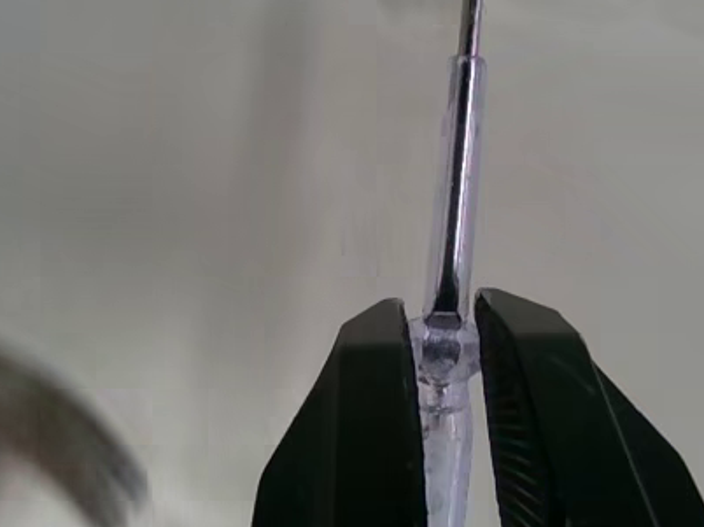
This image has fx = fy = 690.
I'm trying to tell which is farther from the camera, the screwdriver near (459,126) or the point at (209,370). point at (209,370)
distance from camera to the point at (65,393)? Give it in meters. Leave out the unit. 0.142
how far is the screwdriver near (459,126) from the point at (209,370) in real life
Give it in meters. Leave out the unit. 0.068
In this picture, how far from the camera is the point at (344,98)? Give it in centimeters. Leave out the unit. 11.7
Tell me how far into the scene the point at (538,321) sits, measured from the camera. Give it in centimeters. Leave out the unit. 8.4
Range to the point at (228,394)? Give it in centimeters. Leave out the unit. 14.1
